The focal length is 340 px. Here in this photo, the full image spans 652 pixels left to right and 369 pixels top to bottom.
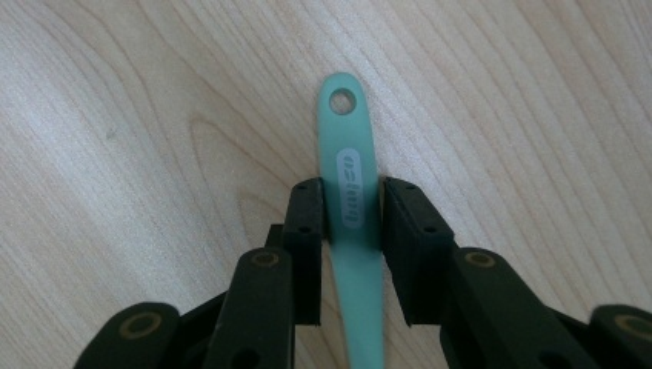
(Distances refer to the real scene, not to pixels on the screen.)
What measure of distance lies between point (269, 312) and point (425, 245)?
0.035 m

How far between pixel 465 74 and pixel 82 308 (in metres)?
0.154

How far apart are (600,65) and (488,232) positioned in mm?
65

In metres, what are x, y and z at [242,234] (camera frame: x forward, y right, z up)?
(0.114, -0.028, -0.017)

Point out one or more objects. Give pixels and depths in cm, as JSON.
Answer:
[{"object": "light wooden table", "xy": [140, 154], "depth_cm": 11.0}]

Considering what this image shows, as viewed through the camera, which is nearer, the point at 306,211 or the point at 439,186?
the point at 306,211

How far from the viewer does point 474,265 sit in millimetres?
66

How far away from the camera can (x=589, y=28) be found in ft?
0.346

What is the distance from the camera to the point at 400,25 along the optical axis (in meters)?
0.105

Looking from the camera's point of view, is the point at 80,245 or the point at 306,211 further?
the point at 80,245

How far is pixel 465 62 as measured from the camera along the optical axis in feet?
0.350

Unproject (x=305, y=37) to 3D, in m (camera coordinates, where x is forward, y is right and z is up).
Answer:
(0.105, -0.006, 0.046)

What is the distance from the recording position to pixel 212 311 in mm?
66

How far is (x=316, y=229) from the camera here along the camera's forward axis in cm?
7.1

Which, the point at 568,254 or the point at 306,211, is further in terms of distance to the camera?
the point at 568,254

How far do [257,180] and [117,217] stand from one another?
5.0 centimetres

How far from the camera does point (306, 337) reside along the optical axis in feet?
0.407

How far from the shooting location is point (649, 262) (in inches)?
4.63
